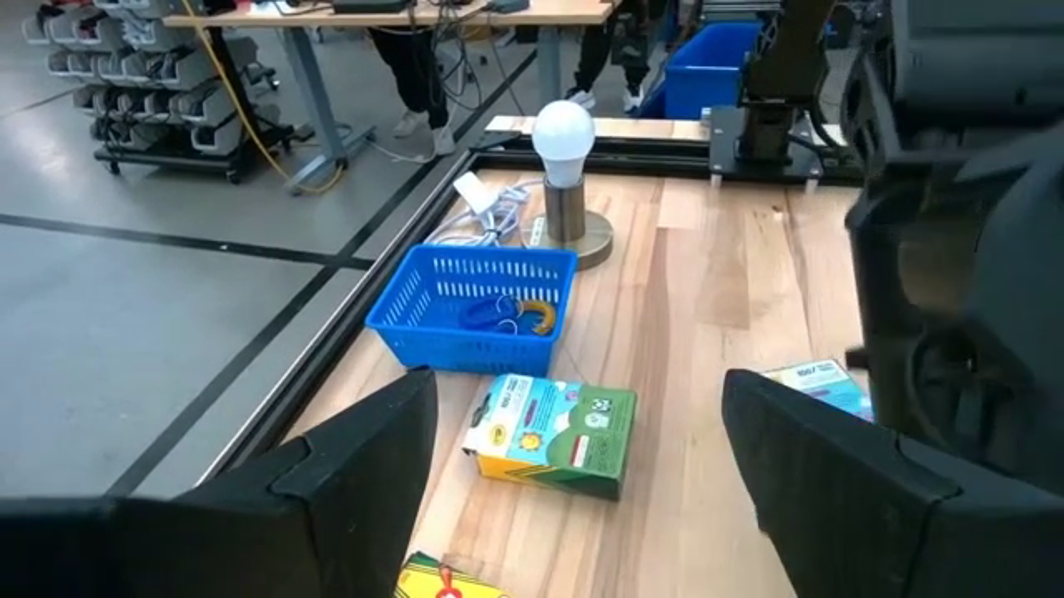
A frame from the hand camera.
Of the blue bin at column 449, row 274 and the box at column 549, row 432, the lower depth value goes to the box.
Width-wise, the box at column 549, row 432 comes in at 7 cm.
